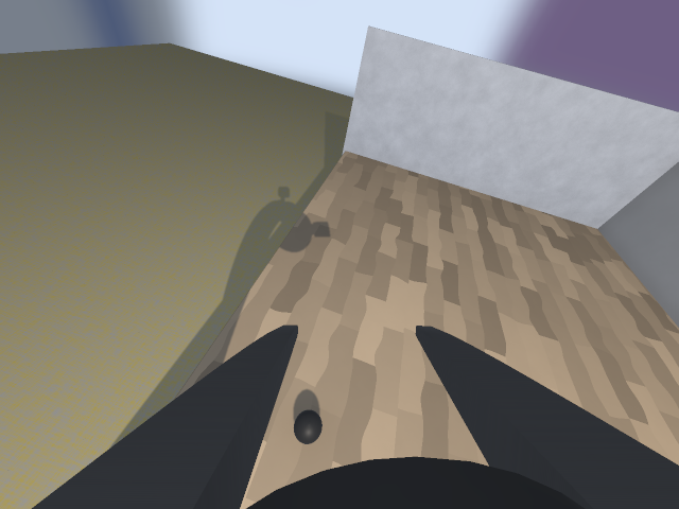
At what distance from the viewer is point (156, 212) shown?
1.473 meters

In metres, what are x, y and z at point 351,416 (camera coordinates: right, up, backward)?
(0.019, -0.251, -0.384)

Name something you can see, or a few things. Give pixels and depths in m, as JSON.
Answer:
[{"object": "ball", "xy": [308, 426], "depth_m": 0.332}]

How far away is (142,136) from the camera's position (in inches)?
80.30

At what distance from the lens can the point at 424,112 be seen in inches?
35.58

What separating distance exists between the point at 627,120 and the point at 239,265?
1.606 metres

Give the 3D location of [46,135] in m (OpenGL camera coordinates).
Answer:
(-2.124, 0.864, -1.797)

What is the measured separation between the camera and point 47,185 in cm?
146.0

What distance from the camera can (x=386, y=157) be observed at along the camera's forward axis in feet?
3.425

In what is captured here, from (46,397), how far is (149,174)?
140.4cm

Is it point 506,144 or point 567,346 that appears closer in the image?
point 567,346

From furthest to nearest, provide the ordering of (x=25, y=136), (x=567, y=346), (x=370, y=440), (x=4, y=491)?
(x=25, y=136) > (x=4, y=491) > (x=567, y=346) > (x=370, y=440)

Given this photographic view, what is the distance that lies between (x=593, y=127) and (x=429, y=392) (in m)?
1.010

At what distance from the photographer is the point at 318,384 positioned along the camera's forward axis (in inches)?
16.02

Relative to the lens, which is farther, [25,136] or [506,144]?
[25,136]

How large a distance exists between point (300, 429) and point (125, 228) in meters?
1.550

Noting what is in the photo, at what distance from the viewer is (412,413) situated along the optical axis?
0.404 metres

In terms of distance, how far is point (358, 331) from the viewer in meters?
0.487
